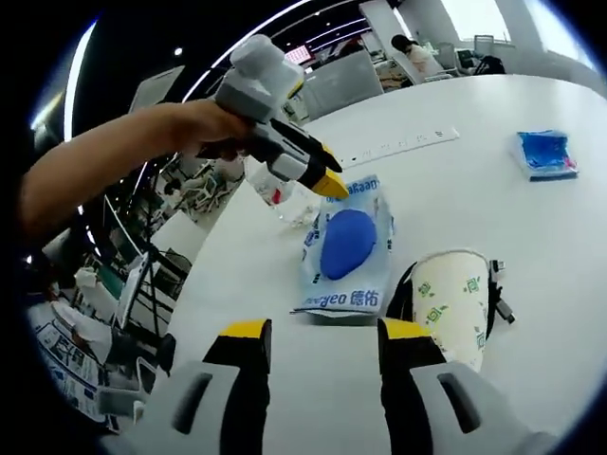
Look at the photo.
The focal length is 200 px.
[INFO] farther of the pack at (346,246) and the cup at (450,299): pack
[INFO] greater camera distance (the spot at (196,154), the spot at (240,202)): spot at (240,202)
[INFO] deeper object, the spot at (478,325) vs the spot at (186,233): spot at (186,233)
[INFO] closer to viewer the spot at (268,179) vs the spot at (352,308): spot at (352,308)
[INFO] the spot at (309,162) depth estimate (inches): 7.4
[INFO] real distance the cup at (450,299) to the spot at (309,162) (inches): 6.6
